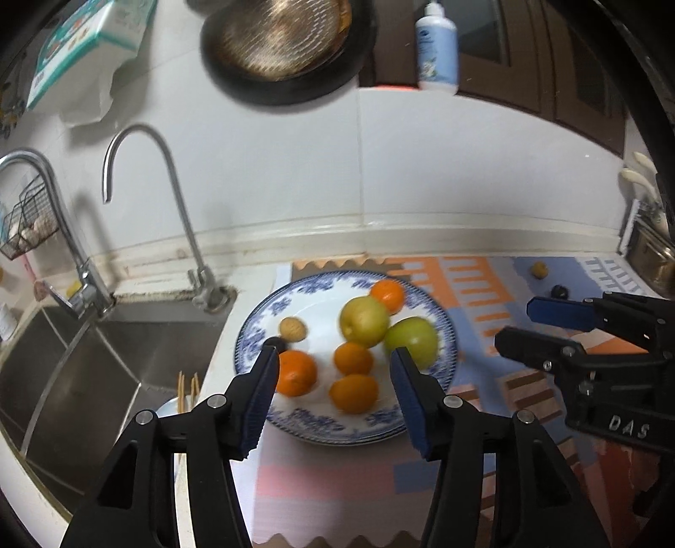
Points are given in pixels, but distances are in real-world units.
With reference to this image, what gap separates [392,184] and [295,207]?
0.467ft

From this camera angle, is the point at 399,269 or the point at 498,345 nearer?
the point at 498,345

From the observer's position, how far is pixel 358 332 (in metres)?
0.224

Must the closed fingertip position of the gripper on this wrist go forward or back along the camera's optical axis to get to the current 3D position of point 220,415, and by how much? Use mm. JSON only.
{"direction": "back", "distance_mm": 62}

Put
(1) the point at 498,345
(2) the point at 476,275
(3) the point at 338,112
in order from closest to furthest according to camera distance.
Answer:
1. (1) the point at 498,345
2. (3) the point at 338,112
3. (2) the point at 476,275

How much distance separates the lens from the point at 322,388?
21.1 centimetres

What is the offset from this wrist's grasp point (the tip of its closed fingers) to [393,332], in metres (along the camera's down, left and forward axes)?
(0.003, -0.049, 0.076)

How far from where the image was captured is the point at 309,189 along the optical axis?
1.133ft

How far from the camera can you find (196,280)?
0.290 m

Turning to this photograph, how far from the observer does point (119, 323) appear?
0.328 metres

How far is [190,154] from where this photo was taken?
0.985ft

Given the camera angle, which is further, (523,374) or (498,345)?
(523,374)

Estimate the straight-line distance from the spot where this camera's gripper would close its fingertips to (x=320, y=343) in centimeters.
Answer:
12.6

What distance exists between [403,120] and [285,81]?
158 mm

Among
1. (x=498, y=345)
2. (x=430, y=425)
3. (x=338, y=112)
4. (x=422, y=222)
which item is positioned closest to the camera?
(x=430, y=425)

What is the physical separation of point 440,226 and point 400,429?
0.308 meters

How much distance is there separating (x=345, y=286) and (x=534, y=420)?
27.0 centimetres

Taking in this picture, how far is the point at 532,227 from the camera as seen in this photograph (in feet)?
1.174

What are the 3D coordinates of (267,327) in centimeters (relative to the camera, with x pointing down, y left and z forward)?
(4.4, 7.2, 26.8)

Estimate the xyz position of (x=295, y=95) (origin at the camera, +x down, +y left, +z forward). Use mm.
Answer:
(-232, 47, 250)

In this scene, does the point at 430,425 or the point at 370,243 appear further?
the point at 370,243

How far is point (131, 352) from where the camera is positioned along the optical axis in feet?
1.216

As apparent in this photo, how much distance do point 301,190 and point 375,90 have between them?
0.573 ft

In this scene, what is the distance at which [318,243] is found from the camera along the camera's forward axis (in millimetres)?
381

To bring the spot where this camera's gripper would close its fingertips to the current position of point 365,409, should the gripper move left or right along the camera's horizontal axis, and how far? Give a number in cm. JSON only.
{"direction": "right", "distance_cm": 2.4}

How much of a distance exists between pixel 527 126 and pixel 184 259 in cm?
60.9

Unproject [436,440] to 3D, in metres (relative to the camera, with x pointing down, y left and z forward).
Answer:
(0.046, -0.031, 0.064)
